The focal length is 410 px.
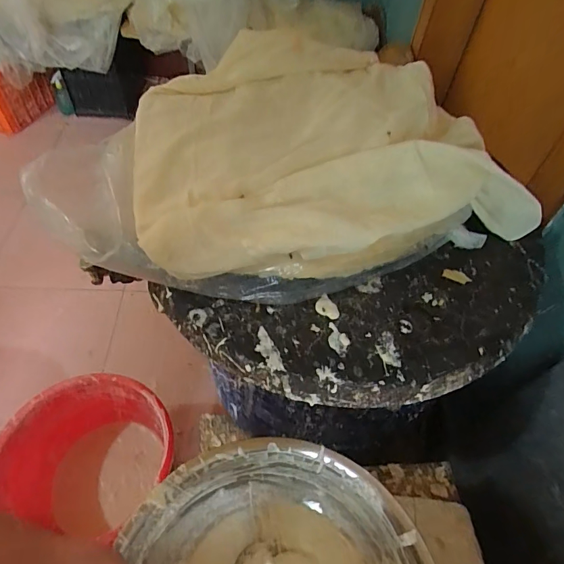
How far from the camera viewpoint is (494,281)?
0.59m

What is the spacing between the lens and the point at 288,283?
1.752ft

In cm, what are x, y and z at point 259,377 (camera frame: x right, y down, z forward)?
(-2.9, 12.2, 52.5)

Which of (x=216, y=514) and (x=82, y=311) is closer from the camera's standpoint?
(x=216, y=514)

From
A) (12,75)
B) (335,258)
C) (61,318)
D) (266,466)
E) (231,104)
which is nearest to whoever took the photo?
(335,258)

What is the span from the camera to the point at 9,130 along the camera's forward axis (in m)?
1.99

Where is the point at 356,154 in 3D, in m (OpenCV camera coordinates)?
(0.095, -0.164, 0.530)

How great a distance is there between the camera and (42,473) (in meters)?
1.08

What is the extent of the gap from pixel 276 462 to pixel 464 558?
30.6 centimetres

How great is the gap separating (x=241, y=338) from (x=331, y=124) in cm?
34.4

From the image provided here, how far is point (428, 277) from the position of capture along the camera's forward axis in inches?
23.08

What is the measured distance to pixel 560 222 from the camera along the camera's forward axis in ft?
2.29

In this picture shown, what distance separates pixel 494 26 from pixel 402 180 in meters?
1.22

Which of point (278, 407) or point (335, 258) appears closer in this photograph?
point (335, 258)

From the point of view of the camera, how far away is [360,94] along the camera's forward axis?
2.086 feet

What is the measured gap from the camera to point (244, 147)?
23.60 inches

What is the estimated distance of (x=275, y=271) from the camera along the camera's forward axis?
524 millimetres

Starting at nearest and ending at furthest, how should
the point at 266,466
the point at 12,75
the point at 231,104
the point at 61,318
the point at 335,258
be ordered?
1. the point at 335,258
2. the point at 266,466
3. the point at 231,104
4. the point at 61,318
5. the point at 12,75

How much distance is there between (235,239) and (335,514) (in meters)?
0.43

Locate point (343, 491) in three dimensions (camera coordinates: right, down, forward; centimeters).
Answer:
(8.5, 29.2, 57.3)

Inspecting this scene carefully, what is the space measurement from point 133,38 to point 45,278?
1006mm

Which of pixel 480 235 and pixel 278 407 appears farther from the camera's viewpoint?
pixel 278 407

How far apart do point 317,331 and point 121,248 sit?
285 millimetres
